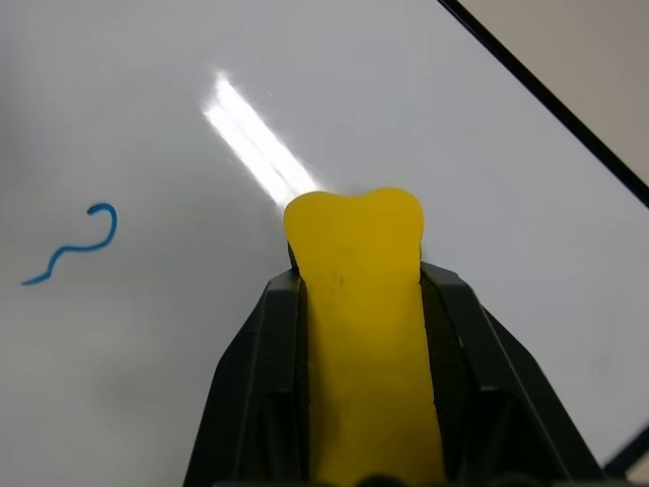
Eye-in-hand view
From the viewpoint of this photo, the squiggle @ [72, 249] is 0.12 m away.
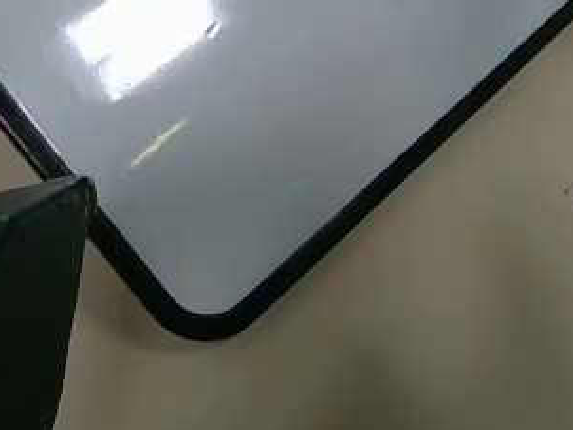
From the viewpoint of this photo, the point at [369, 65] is 0.15 m away.
